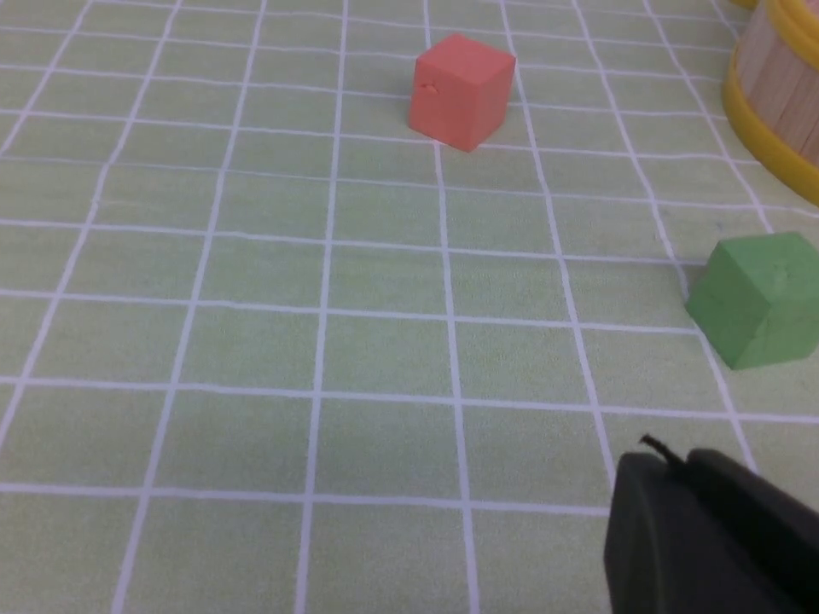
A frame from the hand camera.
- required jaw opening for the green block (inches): 1.9
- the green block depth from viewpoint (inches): 10.3
